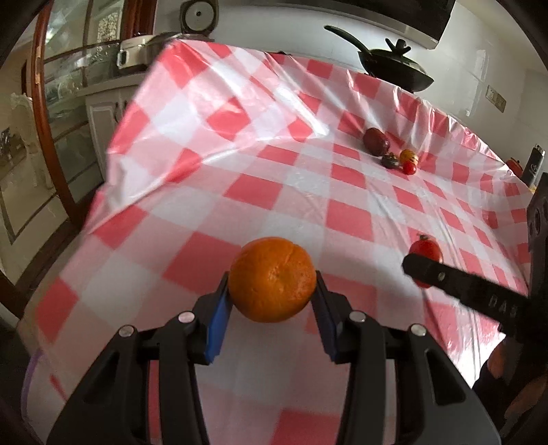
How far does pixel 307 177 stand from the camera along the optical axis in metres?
0.28

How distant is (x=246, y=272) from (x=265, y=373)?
73 millimetres

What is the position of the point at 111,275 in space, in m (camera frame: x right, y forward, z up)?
(-0.133, 0.133, -0.041)

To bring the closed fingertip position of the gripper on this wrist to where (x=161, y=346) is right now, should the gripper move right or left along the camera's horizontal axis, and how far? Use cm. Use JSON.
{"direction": "left", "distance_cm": 3.9}

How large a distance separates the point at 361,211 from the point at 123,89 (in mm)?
925

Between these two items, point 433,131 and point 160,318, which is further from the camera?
point 433,131

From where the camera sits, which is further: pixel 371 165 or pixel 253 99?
pixel 371 165

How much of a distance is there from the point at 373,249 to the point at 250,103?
0.26 metres

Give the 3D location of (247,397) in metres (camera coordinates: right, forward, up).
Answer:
(-0.016, 0.095, -0.103)

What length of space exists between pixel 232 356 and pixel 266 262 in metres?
0.07

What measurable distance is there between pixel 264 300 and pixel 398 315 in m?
0.13

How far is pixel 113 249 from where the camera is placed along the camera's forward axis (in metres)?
0.15

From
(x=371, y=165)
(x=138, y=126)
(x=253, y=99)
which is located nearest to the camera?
(x=138, y=126)

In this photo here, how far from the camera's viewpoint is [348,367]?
0.11 m

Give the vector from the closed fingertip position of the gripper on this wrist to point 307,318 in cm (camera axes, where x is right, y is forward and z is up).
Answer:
(2.5, 0.9, -3.2)

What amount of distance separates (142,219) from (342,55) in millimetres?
1060

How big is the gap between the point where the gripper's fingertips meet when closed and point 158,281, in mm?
88

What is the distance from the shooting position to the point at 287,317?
9.4cm

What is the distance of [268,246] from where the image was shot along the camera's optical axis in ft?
0.32

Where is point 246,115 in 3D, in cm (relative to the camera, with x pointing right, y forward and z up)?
(-4.1, 28.5, 16.6)

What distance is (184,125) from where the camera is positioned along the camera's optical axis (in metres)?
0.22

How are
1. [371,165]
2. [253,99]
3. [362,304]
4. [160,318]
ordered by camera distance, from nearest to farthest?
[160,318] < [362,304] < [253,99] < [371,165]

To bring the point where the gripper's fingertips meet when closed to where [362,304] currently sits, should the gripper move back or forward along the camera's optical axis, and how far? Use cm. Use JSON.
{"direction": "forward", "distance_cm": 2.2}

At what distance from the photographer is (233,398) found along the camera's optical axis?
0.09 meters

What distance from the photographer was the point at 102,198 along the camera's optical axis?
0.540 ft

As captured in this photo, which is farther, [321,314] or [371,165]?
[371,165]

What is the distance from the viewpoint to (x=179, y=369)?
0.05m
